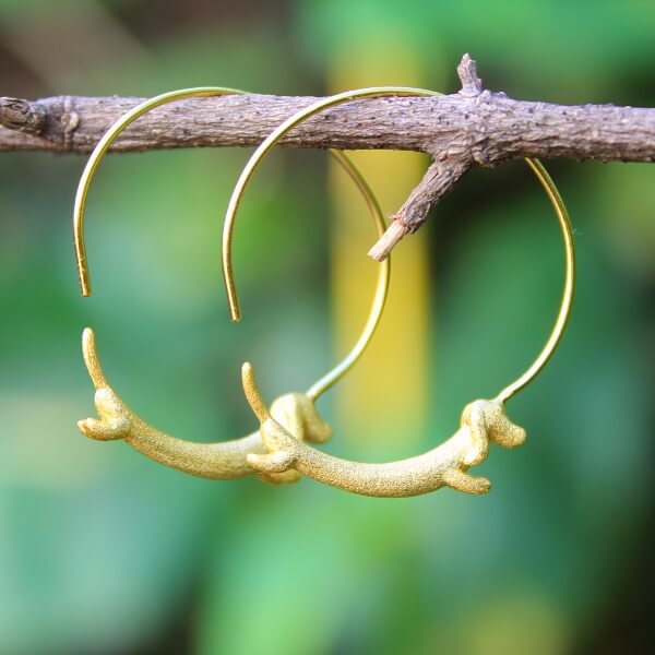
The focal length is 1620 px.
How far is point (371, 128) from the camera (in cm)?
16.1
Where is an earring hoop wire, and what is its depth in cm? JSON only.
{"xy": [383, 93], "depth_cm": 15.6}
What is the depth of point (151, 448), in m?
0.152
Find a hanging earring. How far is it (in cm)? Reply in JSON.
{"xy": [472, 418], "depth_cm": 15.8}
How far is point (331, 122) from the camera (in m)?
0.161
